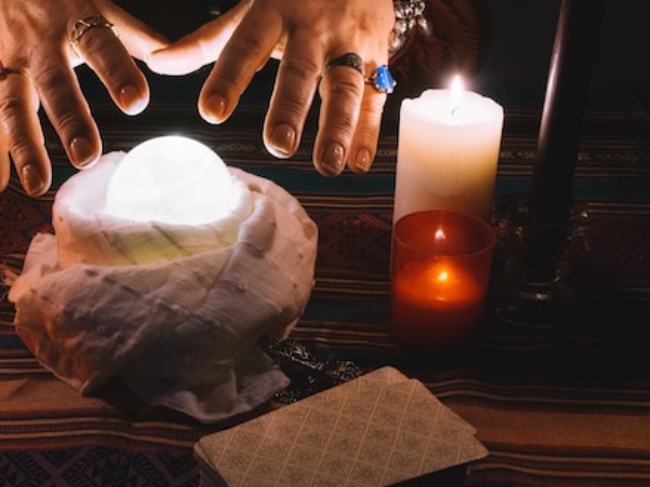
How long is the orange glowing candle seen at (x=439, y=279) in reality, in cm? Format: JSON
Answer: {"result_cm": 8.9}
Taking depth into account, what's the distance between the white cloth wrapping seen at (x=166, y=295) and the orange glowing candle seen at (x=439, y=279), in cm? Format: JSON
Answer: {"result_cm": 17.8}
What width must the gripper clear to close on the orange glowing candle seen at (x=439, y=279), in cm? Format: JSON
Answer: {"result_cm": 6.2}
